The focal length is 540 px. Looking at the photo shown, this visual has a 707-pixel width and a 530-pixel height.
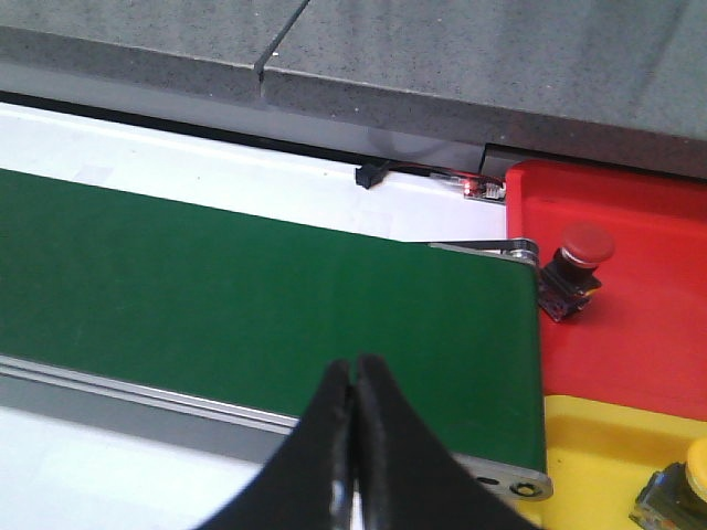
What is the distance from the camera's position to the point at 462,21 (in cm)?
60.1

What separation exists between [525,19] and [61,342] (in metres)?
0.566

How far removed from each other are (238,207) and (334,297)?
0.199m

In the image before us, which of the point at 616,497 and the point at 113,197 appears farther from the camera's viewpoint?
the point at 113,197

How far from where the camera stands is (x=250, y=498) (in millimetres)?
67

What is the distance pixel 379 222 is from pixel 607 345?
21.5 cm

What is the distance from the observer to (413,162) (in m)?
0.564

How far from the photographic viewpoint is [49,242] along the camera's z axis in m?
0.375

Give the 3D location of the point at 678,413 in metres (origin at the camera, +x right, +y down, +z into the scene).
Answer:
(0.212, 0.104, 0.354)

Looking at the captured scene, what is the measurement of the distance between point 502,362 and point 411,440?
0.263 meters

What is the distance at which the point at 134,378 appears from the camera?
0.306 m

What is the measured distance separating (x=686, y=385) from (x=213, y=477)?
0.338m

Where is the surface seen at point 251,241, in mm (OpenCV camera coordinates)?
(-70, -8, 384)

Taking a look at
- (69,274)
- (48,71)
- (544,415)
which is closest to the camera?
(544,415)

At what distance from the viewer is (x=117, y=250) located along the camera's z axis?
0.372 m

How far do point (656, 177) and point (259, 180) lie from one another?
0.376 m

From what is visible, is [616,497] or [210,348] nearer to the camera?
[210,348]

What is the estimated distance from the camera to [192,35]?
0.536 metres

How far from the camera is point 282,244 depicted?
1.259ft

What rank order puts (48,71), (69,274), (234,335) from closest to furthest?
(234,335), (69,274), (48,71)

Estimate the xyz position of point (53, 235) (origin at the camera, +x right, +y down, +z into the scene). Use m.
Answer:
(-0.205, -0.011, 0.379)

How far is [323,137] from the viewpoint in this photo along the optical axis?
564 millimetres

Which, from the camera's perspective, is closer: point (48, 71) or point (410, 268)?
point (410, 268)
